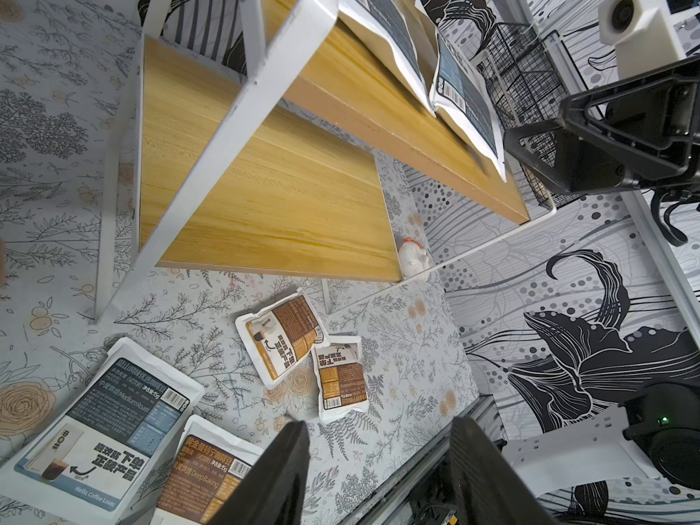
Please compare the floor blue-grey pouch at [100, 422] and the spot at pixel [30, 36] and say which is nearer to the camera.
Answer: floor blue-grey pouch at [100, 422]
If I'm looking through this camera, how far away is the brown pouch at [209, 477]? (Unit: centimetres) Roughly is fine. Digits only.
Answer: 30
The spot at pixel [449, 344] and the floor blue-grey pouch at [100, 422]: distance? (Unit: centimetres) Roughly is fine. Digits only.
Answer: 65
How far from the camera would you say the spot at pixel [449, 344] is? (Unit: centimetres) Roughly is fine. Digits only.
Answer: 73
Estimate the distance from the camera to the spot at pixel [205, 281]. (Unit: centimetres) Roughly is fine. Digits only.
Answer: 40
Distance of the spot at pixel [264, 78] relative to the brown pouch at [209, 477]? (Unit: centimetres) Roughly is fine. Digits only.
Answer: 35
